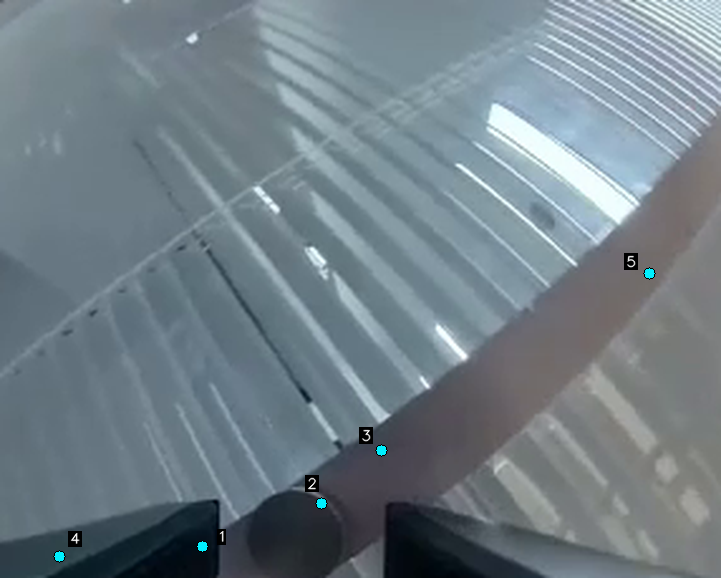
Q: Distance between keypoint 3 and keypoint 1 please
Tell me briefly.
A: ~6.6 centimetres
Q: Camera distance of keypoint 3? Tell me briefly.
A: Approximately 12.3 centimetres.
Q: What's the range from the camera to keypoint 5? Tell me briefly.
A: Maybe 15.1 centimetres.
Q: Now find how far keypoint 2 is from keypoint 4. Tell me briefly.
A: Best guess: 7.9 centimetres.
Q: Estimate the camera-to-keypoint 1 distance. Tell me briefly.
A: That's 7.7 centimetres.
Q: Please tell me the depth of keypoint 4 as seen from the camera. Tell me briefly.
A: It's roughly 4.7 centimetres from the lens.
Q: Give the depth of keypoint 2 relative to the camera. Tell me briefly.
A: Roughly 11.0 centimetres from the viewpoint.
